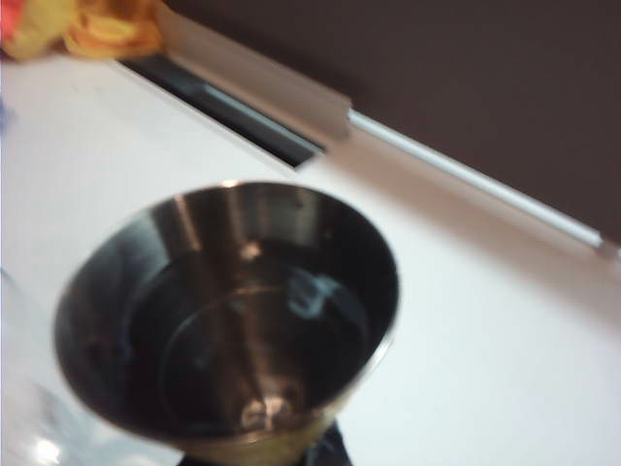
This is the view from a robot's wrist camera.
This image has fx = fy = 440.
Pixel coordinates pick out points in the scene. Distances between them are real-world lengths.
Operator: Estimate the distance that separates point (500, 397) and point (581, 304). A rough figure will do. Reply in plain English.
Robot: Close to 0.14 metres.
Operator: Straight-line distance, point (474, 367) to point (555, 170)? A rough figure will do. Reply in plain English.
Robot: That's roughly 0.22 metres.
Operator: How far is point (45, 431) away from point (51, 417)? A rough figure will do. Reply in plain English.
Robot: They're about 0.01 metres apart.
Operator: I need to know: is point (474, 367) over 0.16 metres from the camera? (yes/no)
Robot: Yes.
